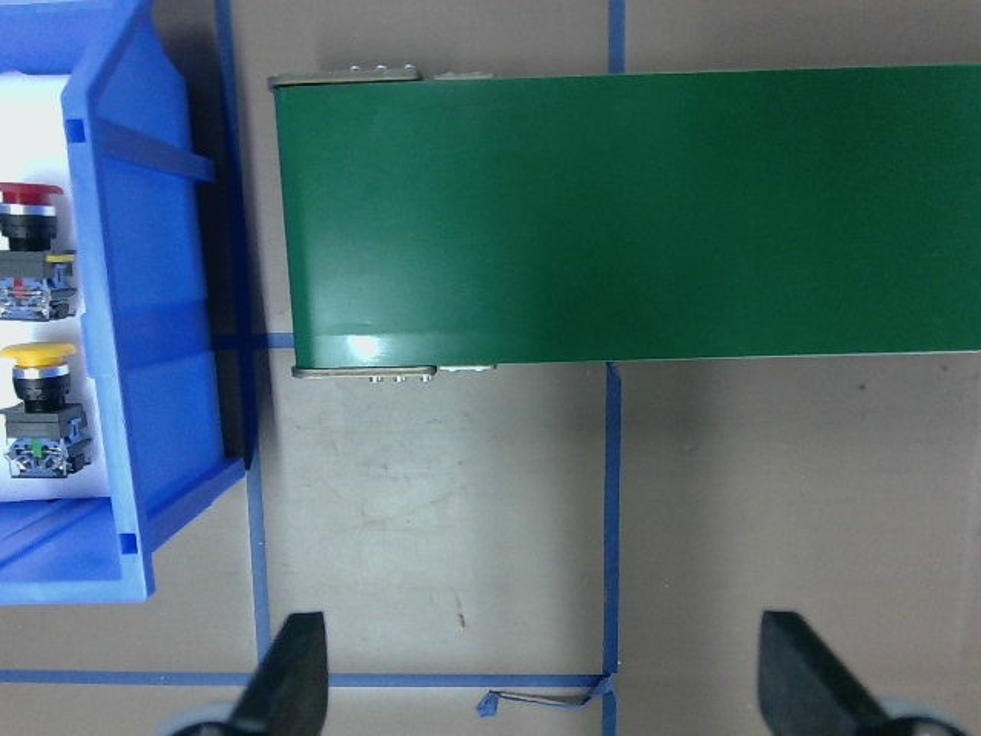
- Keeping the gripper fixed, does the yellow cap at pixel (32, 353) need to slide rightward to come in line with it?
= Yes.
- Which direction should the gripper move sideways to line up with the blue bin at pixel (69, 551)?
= left
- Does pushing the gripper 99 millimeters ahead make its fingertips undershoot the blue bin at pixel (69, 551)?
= Yes.
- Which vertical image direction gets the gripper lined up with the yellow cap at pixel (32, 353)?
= up
